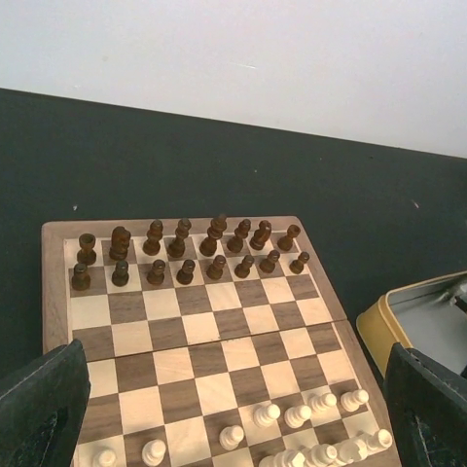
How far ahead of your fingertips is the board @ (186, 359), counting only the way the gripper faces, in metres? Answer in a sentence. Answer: Looking down the gripper's axis, the fingertips are behind the board @ (186, 359) by 0.173 metres.
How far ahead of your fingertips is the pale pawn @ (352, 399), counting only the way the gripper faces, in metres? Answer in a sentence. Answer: Looking down the gripper's axis, the fingertips are behind the pale pawn @ (352, 399) by 0.166 metres.
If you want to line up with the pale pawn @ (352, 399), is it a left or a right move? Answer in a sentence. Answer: In this image, the pale pawn @ (352, 399) sits on the gripper's right.
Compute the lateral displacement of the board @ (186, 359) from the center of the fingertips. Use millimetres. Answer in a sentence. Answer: Relative to the jaws, the side-to-side position of the board @ (186, 359) is 45 millimetres to the left.
